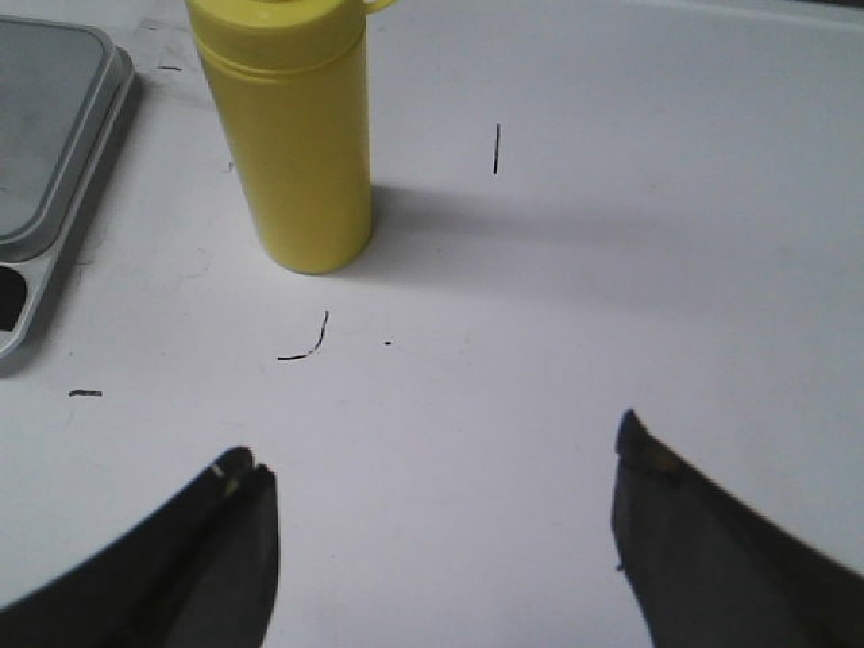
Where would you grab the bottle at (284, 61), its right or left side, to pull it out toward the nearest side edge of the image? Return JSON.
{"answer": "left"}
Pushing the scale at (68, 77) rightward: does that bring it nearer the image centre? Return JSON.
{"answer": "yes"}
